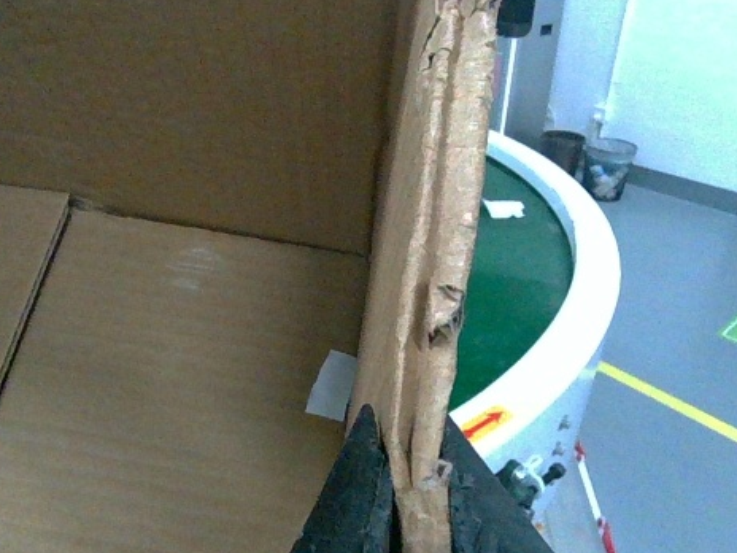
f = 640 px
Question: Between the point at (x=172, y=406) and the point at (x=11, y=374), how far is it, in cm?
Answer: About 7.5 cm

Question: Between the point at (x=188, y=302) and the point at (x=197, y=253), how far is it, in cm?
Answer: About 2.6 cm

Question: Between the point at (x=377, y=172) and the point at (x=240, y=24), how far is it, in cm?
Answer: About 7.7 cm

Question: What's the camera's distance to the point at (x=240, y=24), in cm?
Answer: About 19.6 cm

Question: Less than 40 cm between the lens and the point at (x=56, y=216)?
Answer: Yes

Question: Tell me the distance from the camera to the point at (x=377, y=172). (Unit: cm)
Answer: About 24.8 cm

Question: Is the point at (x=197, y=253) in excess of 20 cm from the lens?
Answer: Yes

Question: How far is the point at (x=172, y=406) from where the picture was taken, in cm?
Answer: About 27.5 cm

